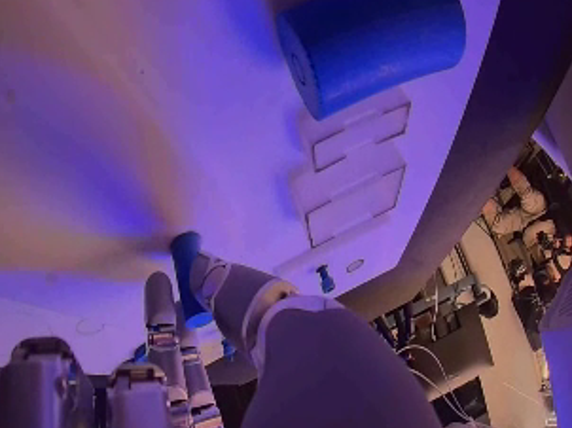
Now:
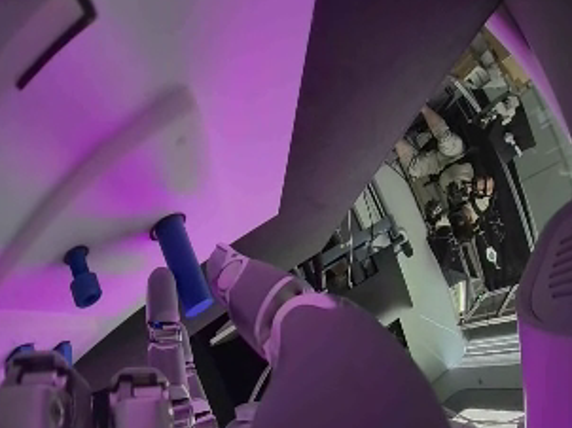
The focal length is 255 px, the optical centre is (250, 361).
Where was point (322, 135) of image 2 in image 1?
[428, 223]
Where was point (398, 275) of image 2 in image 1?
[480, 332]
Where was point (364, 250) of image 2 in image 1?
[448, 306]
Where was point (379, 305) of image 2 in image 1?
[460, 362]
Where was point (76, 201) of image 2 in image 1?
[339, 245]
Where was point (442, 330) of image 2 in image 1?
[523, 398]
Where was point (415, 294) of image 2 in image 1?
[497, 354]
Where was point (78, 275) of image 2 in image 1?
[324, 277]
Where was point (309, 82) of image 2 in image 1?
[426, 203]
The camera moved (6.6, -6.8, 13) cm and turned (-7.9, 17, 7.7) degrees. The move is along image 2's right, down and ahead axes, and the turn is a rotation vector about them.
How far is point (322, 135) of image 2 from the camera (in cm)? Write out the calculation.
Match in image 1: (428, 223)
Lens distortion: too large to triangulate
Depth ≈ 14.8 cm
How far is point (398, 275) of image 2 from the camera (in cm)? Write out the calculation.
Match in image 1: (480, 332)
Lens distortion: too large to triangulate
Depth ≈ 132.3 cm
